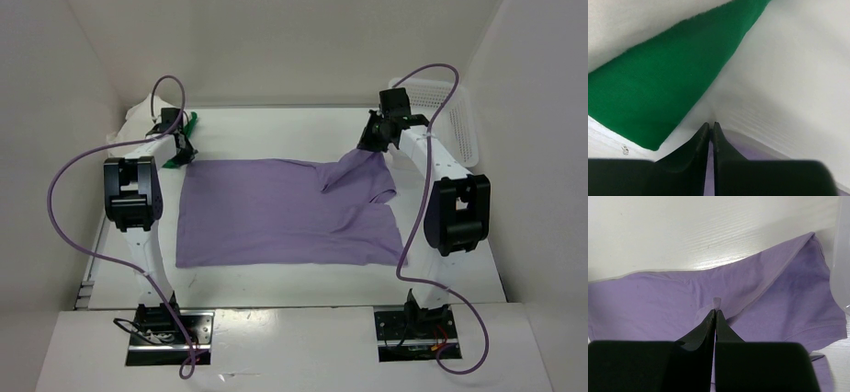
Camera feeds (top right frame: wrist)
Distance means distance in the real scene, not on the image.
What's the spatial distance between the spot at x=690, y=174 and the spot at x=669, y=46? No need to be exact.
Around 8 centimeters
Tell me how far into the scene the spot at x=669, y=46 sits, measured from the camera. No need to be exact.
Around 11 centimeters
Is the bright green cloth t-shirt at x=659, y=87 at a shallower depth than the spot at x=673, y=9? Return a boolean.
False
